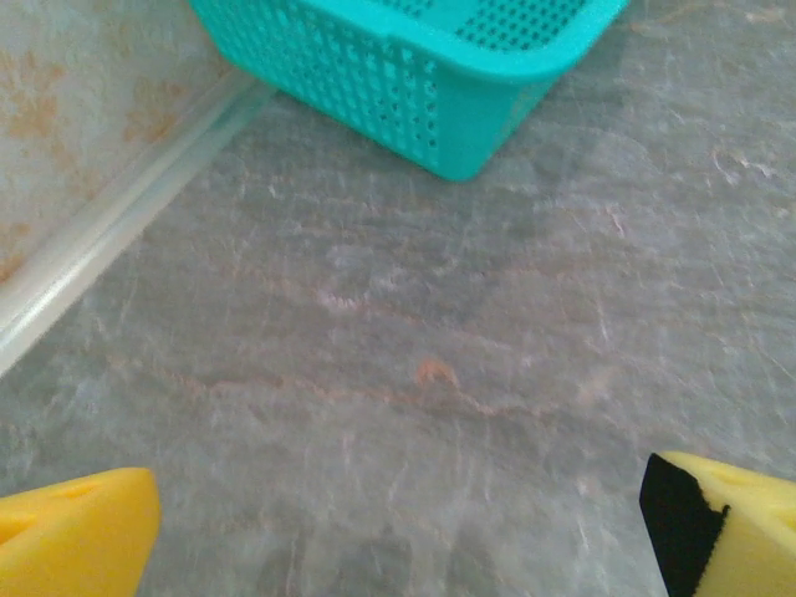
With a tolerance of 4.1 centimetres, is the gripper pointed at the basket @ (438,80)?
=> no
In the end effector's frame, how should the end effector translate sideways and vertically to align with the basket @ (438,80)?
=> right 1.6 centimetres and up 6.6 centimetres
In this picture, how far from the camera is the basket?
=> 20.2 centimetres
